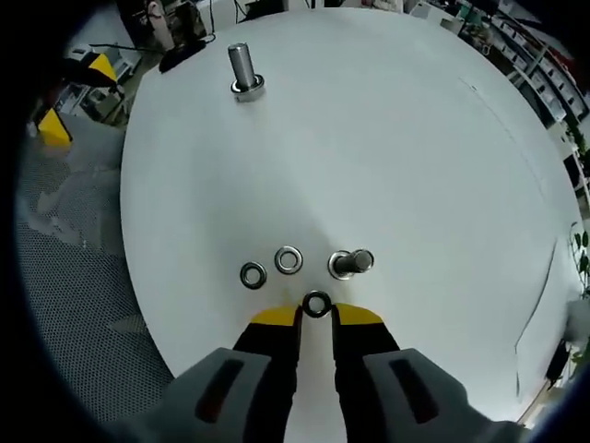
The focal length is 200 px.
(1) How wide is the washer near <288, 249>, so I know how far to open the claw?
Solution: 19 millimetres
